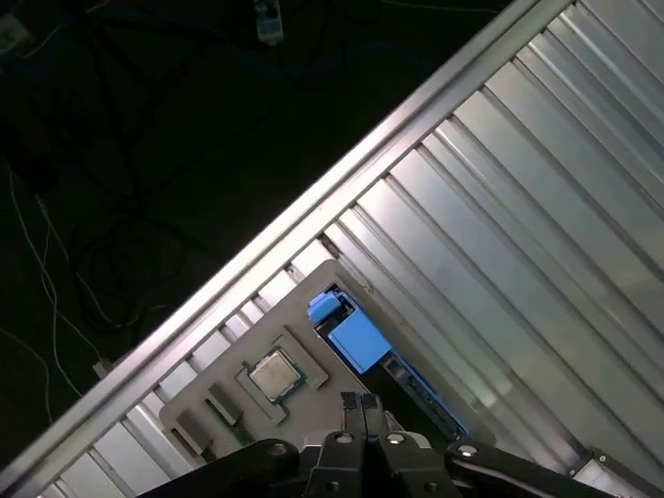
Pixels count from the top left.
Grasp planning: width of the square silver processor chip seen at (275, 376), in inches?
1.3 in
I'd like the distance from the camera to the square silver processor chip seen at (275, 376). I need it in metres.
0.341 m
